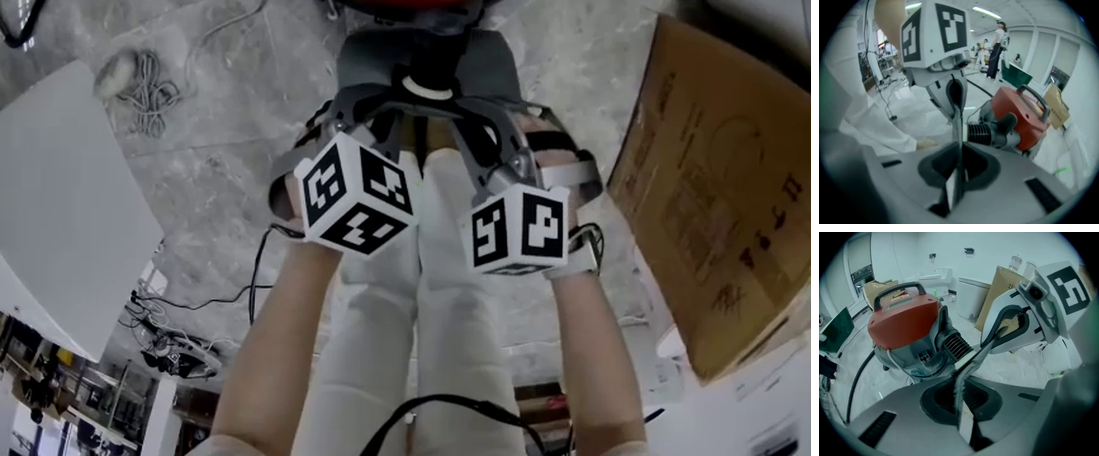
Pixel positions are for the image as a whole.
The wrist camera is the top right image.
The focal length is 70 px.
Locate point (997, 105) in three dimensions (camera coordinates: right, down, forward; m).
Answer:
(0.109, -0.015, 0.180)

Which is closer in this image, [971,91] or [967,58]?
[967,58]

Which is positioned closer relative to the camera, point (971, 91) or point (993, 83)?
point (971, 91)

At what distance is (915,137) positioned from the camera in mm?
443

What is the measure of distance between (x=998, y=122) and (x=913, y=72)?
0.587 feet

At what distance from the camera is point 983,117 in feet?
0.76

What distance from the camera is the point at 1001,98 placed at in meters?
0.17

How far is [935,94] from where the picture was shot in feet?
0.33

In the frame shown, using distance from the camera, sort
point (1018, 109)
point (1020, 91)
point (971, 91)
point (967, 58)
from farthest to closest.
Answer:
point (971, 91), point (1020, 91), point (1018, 109), point (967, 58)

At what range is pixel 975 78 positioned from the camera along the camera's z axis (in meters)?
1.46

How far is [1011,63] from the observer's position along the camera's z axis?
1511 millimetres

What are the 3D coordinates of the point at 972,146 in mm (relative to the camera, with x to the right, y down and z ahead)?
(19, 56, 94)

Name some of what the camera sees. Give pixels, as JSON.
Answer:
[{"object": "vacuum", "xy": [1024, 116]}]

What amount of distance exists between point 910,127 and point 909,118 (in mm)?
108

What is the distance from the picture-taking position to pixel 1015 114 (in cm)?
12.2

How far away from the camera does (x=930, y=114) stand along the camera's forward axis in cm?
61.3

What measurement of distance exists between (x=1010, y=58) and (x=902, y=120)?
452.9 centimetres

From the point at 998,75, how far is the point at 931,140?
112.25 inches
